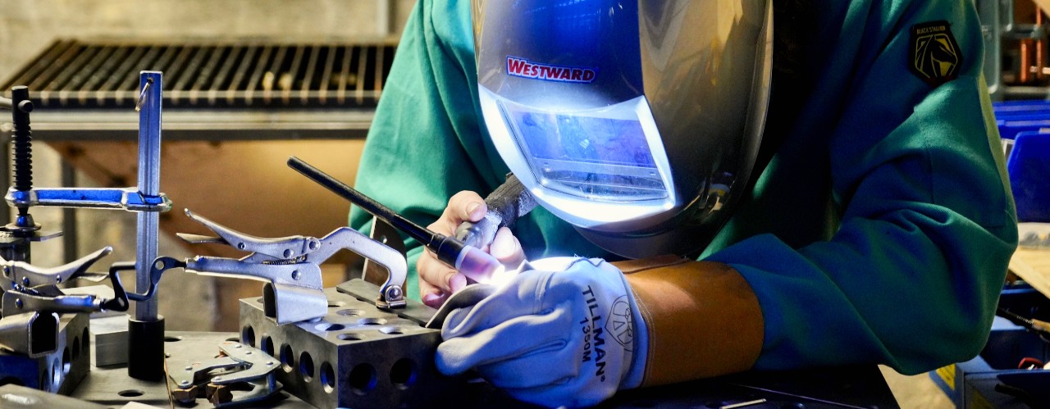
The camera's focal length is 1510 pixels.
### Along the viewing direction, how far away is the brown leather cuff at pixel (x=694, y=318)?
1.26 meters

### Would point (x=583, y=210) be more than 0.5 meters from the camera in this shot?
yes

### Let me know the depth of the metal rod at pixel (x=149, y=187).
1.29 meters

